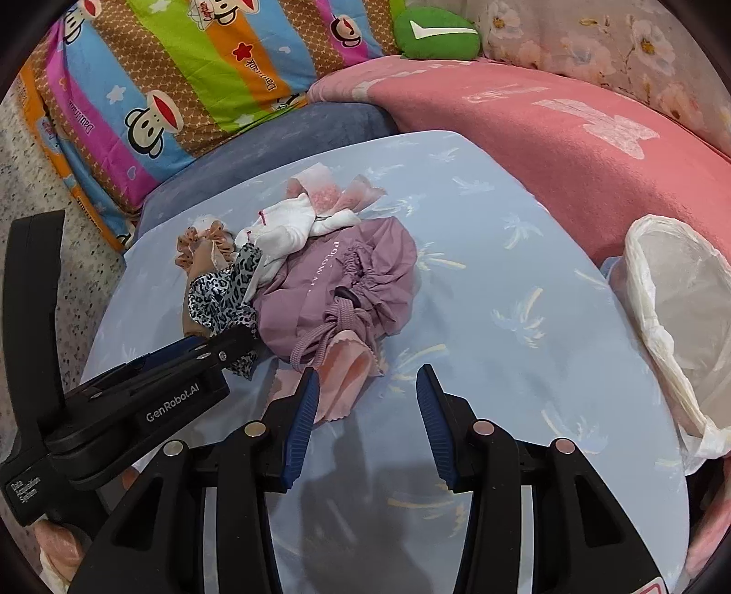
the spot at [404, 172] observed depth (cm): 31.8
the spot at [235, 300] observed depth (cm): 19.7
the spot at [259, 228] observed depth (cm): 25.8
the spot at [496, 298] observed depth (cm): 19.0
